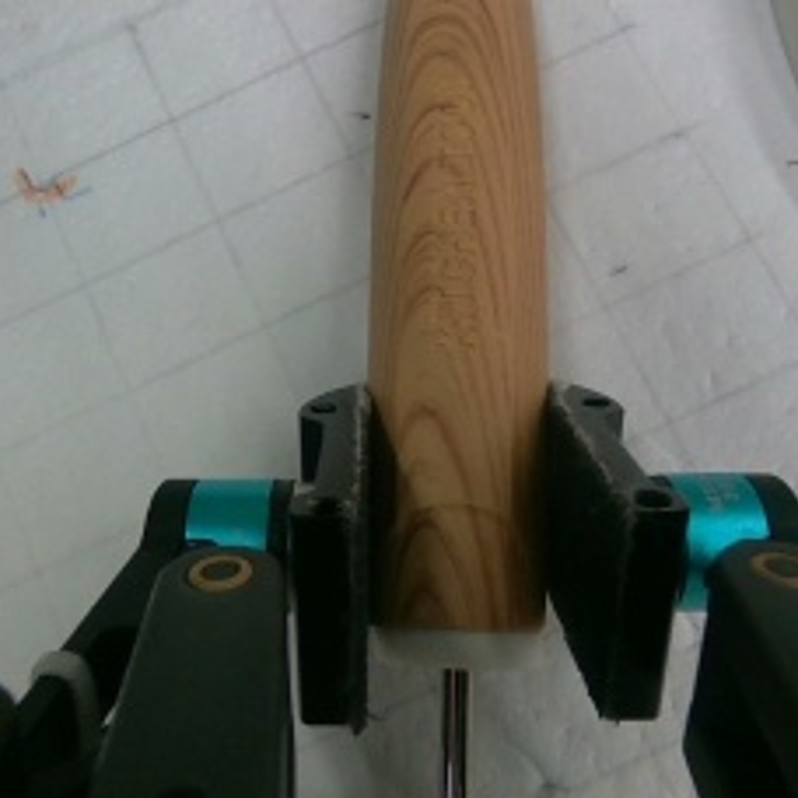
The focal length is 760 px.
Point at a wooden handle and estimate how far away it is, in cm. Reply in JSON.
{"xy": [460, 369], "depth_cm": 8.2}
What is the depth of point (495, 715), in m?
0.106
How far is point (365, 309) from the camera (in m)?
0.117
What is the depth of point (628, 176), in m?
0.116
